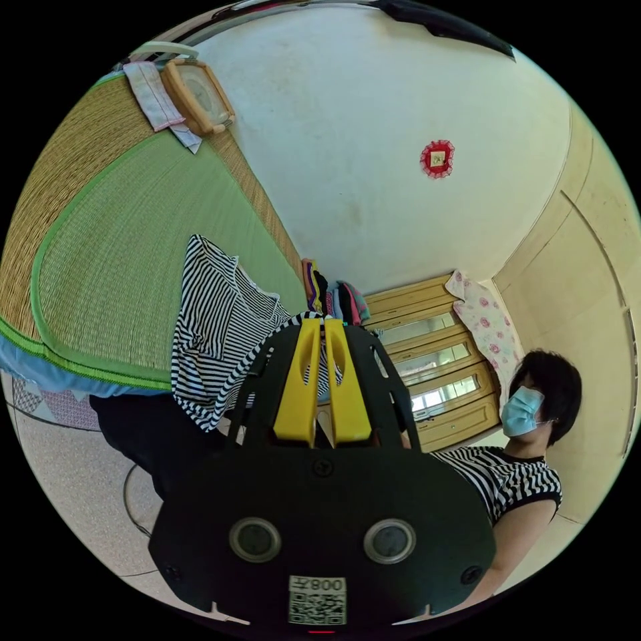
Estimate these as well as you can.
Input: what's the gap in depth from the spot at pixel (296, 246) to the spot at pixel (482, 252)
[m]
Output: 0.29 m
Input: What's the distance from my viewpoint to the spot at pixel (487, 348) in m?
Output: 1.51 m
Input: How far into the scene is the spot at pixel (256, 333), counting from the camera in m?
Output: 0.54 m
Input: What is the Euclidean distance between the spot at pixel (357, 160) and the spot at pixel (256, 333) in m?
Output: 1.02 m
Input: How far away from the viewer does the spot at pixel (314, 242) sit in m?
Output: 1.32 m
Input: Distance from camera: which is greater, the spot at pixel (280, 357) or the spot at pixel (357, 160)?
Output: The spot at pixel (357, 160)
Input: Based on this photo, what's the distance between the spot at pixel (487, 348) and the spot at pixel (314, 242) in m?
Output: 2.02 m
